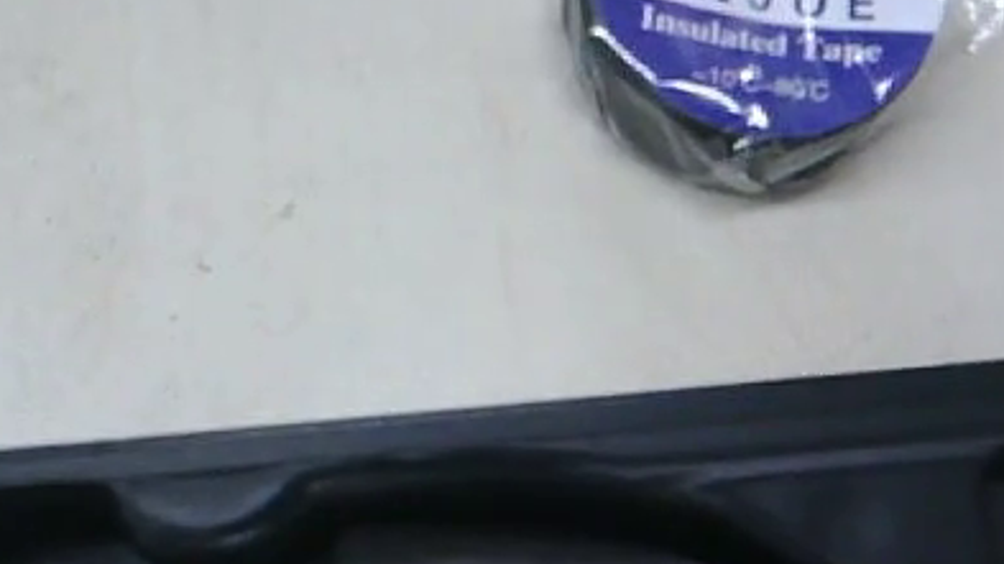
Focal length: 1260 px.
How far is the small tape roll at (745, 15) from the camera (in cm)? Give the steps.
Actual size ≈ 5.0 cm
Opposite edges: (565, 15), (941, 15)
Size in pixels = 941 − 565 = 376 px
Depth = focal length × actual size / size in pixels = 1260 × 5.0 / 376 = 16.8 cm
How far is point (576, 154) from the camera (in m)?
0.178
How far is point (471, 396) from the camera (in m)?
0.168
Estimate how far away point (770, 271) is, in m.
0.178
